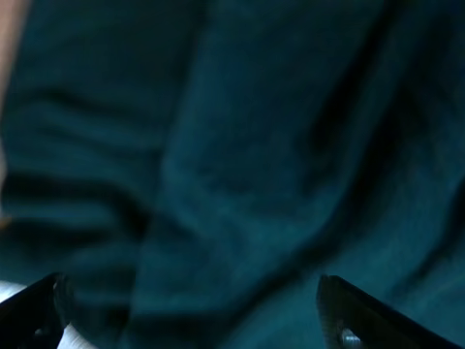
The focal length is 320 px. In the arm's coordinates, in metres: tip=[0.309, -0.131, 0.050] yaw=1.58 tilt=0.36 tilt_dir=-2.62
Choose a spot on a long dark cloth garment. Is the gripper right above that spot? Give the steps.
Long dark cloth garment: pixel (254, 142)
Where the gripper would land: (218, 226)
Offset right in the picture ≈ 0.016 m
Offset up in the picture ≈ 0.044 m
Picture right, in the arm's axes = (cos(yaw), sin(yaw)) = (cos(1.58), sin(1.58)) = (-0.009, 1.000)
Picture up, in the arm's axes = (-sin(yaw), cos(yaw)) = (-1.000, -0.009)
Move = offset right × picture right + offset up × picture up = 0.016 × (-0.009, 1.000) + 0.044 × (-1.000, -0.009) = (-0.044, 0.016) m
New position = tip + move = (0.309, -0.131) + (-0.044, 0.016) = (0.265, -0.115) m
Distance to move = √((-0.044)² + 0.016²) = 0.047 m
Lined up (within 0.02 m)? 0.047 ≥ 0.02, so no
